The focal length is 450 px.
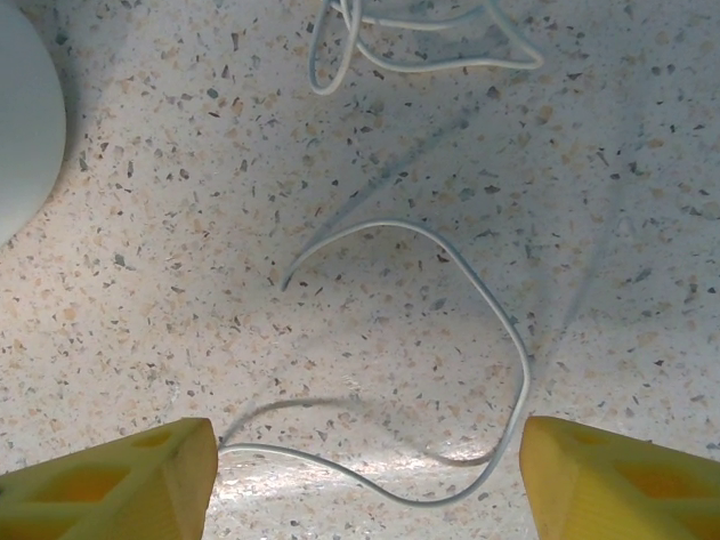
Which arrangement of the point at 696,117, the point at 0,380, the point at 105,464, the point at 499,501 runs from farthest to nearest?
the point at 0,380, the point at 499,501, the point at 696,117, the point at 105,464

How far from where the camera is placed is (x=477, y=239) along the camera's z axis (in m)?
0.120

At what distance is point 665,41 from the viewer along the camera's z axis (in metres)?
0.107

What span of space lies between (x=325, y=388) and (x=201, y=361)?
40 mm

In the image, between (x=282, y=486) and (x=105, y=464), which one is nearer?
(x=105, y=464)

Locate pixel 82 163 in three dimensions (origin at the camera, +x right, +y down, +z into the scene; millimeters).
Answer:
(-85, -33, 137)

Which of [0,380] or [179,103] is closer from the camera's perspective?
[179,103]

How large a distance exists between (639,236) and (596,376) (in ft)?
0.126

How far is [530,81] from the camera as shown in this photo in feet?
0.371

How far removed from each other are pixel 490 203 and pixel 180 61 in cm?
9.6

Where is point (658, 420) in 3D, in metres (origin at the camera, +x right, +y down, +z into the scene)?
(0.080, 0.040, 0.118)

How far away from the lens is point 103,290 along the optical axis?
0.463ft

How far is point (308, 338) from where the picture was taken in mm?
132

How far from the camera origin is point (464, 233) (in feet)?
0.395

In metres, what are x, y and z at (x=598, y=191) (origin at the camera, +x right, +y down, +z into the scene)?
(0.061, -0.020, 0.114)

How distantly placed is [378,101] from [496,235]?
48 mm

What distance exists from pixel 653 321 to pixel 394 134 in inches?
3.31

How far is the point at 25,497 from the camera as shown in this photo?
0.207 ft

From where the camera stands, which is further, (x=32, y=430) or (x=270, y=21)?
(x=32, y=430)

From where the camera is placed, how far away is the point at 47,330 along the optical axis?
14.7 centimetres

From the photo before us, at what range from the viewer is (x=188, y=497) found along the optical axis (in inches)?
3.22

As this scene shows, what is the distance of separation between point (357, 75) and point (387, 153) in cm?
2.2

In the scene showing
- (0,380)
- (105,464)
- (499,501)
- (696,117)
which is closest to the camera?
(105,464)
